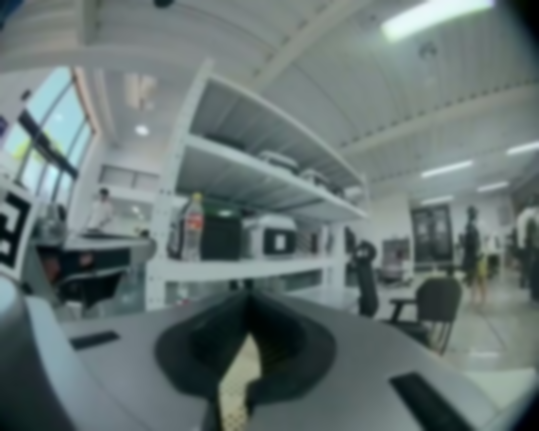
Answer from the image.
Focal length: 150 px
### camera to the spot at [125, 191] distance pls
approx. 4119 millimeters

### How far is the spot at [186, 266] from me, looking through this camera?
approx. 366 millimeters

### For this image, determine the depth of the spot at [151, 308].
approx. 283 millimeters

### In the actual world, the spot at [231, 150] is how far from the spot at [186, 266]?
approx. 431 millimeters

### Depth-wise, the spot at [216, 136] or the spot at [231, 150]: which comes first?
the spot at [231, 150]

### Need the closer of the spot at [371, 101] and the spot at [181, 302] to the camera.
the spot at [181, 302]

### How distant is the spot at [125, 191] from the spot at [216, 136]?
approx. 6228 millimeters

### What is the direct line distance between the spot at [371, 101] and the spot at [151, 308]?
approx. 2728 millimeters

